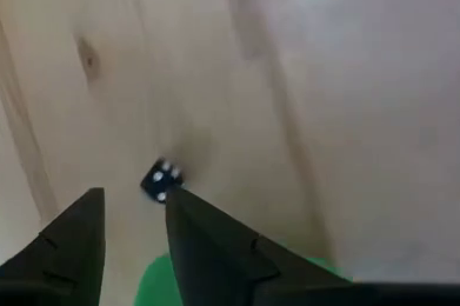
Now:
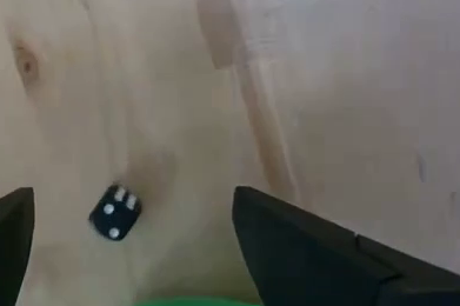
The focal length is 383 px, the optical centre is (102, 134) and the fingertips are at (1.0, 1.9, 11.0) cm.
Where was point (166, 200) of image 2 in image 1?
[205, 171]
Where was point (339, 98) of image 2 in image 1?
[348, 85]
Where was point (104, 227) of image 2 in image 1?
[153, 192]
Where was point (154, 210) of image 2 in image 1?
[195, 179]
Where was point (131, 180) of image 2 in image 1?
[175, 155]
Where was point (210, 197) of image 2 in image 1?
[240, 168]
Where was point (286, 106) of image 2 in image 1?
[303, 92]
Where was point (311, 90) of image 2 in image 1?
[323, 79]
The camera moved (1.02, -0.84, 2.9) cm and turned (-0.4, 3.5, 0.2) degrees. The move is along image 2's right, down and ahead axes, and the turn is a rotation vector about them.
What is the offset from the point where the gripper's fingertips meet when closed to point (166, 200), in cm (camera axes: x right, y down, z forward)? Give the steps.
Match in image 1: (205, 171)
Lens distortion: small
Without the rotation = (205, 171) rotated by (0.4, -3.5, -0.2) degrees = (180, 167)
Disparity in y = 167 - 200 = -33 px
Pixels from centre = 167 - 134 = 33 px
Depth = (focal length · move down - pixels from centre · move ahead) / disparity = (383 · (-0.84) - 33 · 2.9) / (-33) = (-321.72 - 95.7) / (-33) = -417.42 / (-33) = 12.6 cm
Right of the camera = (x - centre x) · depth / focal length = (166 - 102) · 12.6 / 383 = 2.1 cm
Down from the camera = (y - centre y) · depth / focal length = (200 - 134) · 12.6 / 383 = 2.2 cm
From the fingertips = (right, down, depth) - fingertips = (2.1, 2.2, 12.6) - (1.0, 1.9, 11.0) = (1.1, 0.3, 1.6) cm
Between the fingers? no
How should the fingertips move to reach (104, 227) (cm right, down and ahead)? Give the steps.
Match in image 1: (153, 192)
Lens distortion: small
Without the rotation = (153, 192) rotated by (0.4, -3.5, -0.2) degrees = (130, 189)
Disparity in y = 189 - 227 = -38 px
Pixels from centre = 189 - 134 = 55 px
Depth = (focal length · move down - pixels from centre · move ahead) / disparity = (383 · (-0.84) - 55 · 2.9) / (-38) = (-321.72 - 159.5) / (-38) = -481.22 / (-38) = 12.7 cm
Right of the camera = (x - centre x) · depth / focal length = (104 - 102) · 12.7 / 383 = 0.1 cm
Down from the camera = (y - centre y) · depth / focal length = (227 - 134) · 12.7 / 383 = 3.1 cm
From the fingertips = (right, down, depth) - fingertips = (0.1, 3.1, 12.7) - (1.0, 1.9, 11.0) = (-0.9, 1.2, 1.7) cm
Between the fingers? maybe
